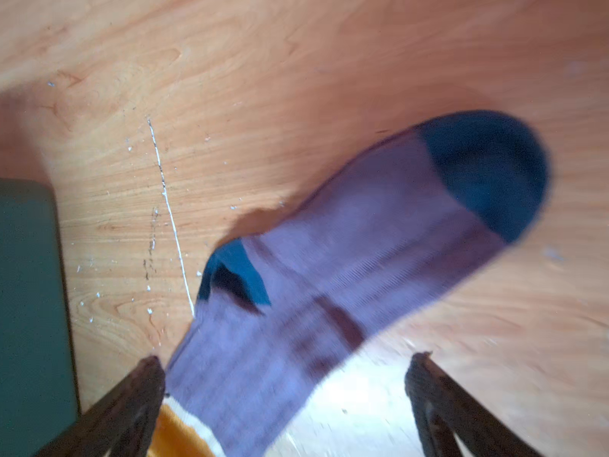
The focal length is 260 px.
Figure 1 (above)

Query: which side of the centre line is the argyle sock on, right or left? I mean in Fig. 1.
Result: Right.
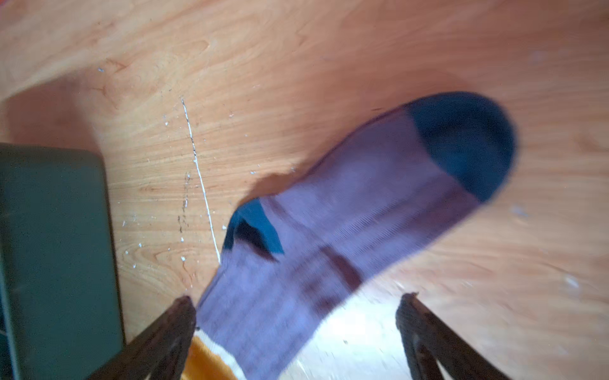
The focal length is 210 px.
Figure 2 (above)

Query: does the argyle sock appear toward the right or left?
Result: Right.
